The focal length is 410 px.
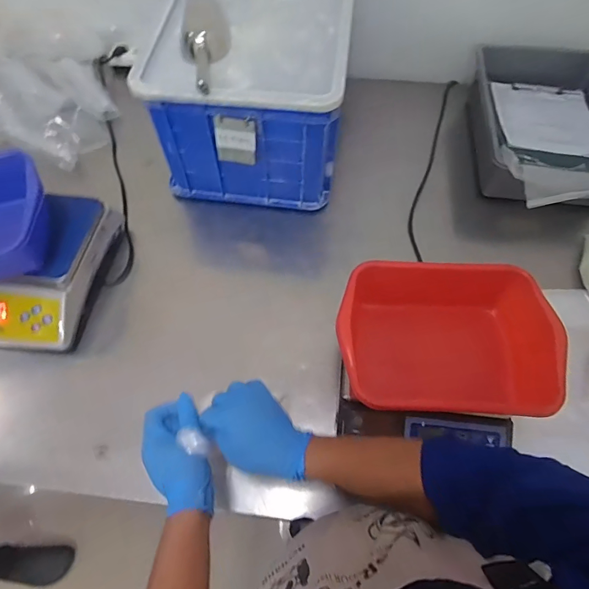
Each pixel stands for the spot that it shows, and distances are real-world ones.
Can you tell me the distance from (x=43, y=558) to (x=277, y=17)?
5.305 feet

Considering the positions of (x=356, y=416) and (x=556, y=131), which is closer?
(x=356, y=416)

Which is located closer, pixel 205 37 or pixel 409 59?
pixel 205 37

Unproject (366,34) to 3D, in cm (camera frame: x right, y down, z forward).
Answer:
(20.1, -72.6, 113.9)

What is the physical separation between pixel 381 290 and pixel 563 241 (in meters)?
0.462

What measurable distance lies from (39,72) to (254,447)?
1066mm

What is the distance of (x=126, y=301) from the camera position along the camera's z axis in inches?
31.68

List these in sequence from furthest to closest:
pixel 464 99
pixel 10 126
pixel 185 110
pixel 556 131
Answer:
pixel 464 99 → pixel 10 126 → pixel 556 131 → pixel 185 110

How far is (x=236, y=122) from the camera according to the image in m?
0.703

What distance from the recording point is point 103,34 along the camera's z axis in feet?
3.538

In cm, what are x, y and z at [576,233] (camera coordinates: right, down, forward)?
(58.0, -12.6, 83.9)

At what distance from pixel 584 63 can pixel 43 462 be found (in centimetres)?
137.1

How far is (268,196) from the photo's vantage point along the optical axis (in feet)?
2.834

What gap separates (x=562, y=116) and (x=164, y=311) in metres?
0.912

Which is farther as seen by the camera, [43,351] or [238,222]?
[238,222]

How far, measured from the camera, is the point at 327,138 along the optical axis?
0.734 meters

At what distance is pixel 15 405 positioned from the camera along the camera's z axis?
26.81 inches

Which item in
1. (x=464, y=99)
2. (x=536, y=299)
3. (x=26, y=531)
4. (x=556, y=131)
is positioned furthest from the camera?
(x=26, y=531)

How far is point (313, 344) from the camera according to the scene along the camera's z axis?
736 mm

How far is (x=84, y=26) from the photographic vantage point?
1080 millimetres

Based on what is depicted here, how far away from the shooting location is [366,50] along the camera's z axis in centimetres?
117.1

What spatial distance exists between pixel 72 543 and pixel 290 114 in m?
1.443

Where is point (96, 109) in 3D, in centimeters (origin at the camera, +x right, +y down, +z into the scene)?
(-49.0, -45.7, 100.8)
